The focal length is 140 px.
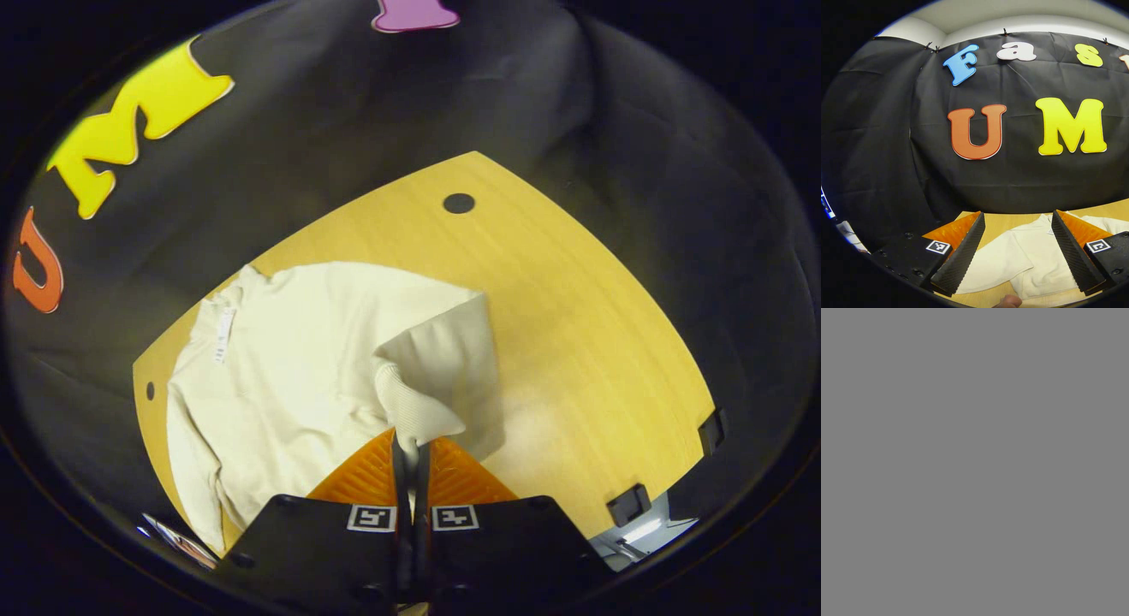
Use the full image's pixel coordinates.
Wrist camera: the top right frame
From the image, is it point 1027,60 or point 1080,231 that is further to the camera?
point 1027,60

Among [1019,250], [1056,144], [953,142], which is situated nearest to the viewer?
[1019,250]

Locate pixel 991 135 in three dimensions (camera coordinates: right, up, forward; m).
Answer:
(0.079, 0.103, 0.648)

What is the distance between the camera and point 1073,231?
0.235ft

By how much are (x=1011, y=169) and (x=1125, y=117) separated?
0.710 m

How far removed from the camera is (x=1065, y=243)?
0.067 meters

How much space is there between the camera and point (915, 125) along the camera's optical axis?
2.589 feet

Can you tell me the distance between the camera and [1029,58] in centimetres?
56.5

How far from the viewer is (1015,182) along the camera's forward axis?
612mm

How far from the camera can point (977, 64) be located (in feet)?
2.232

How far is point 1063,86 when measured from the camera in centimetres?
50.0

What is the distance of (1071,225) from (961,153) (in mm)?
655

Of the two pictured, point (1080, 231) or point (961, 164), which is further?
point (961, 164)

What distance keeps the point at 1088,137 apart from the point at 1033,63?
1.826ft

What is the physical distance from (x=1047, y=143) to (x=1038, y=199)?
1.031 feet

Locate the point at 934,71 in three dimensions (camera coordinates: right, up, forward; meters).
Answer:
(-0.352, 0.643, 0.780)

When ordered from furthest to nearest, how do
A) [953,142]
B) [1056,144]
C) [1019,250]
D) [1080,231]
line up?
[953,142]
[1056,144]
[1019,250]
[1080,231]

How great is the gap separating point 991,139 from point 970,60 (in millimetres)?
630

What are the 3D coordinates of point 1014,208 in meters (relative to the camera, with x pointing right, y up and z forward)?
(0.182, -0.313, 0.623)

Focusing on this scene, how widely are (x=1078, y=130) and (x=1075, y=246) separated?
0.617m

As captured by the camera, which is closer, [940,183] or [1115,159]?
[1115,159]

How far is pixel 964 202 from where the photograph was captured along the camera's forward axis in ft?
2.446

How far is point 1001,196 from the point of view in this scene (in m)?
0.643
